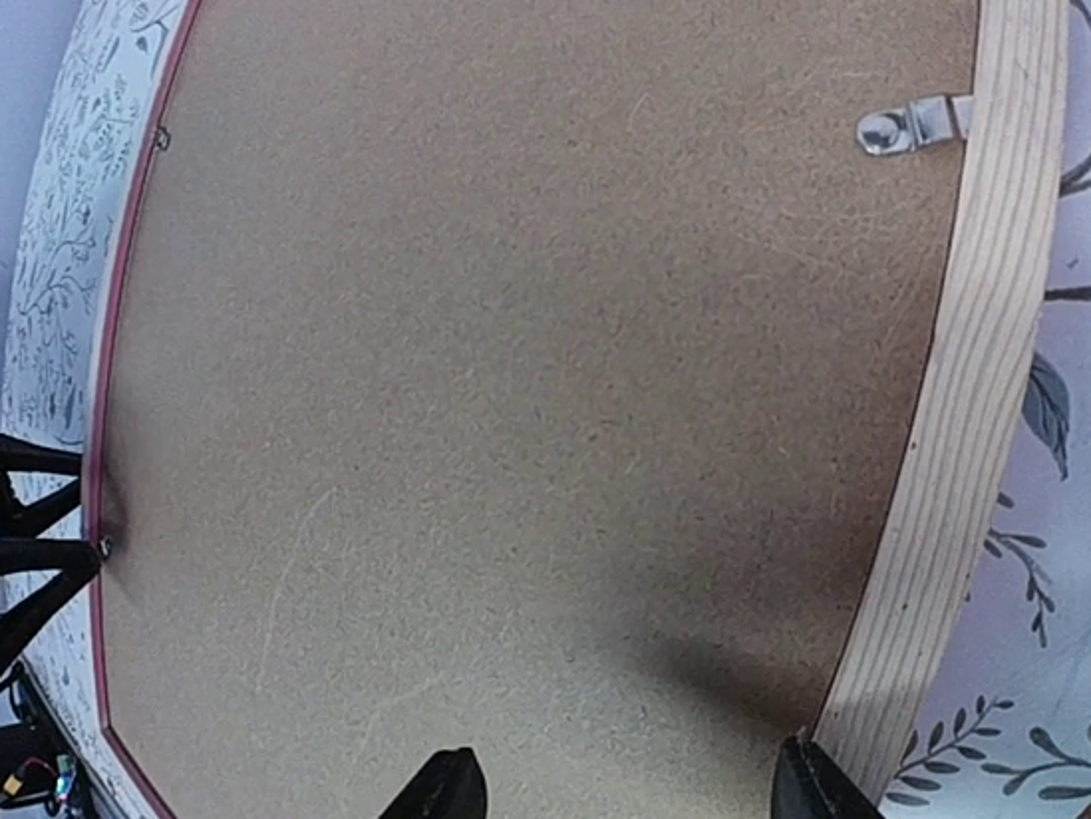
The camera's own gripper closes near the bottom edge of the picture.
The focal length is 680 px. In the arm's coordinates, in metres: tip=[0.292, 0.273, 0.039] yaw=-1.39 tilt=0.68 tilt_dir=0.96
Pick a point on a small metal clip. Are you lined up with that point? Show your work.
Small metal clip: pixel (933, 120)
Where the gripper would land if lowered straight down: (692, 722)
Error right in the picture ≈ 0.047 m
Error up in the picture ≈ 0.102 m
Picture right, in the arm's axes = (cos(yaw), sin(yaw)) = (cos(-1.39), sin(-1.39)) = (0.180, -0.984)
Picture up, in the arm's axes = (-sin(yaw), cos(yaw)) = (0.984, 0.180)
Move = error right × picture right + error up × picture up = 0.047 × (0.180, -0.984) + 0.102 × (0.984, 0.180) = (0.109, -0.028) m
Target = tip + move = (0.292, 0.273) + (0.109, -0.028) = (0.401, 0.245) m
Length of the move = √(0.109² + (-0.028)²) = 0.113 m
Lined up (within 0.02 m)? 0.113 ≥ 0.02, so no
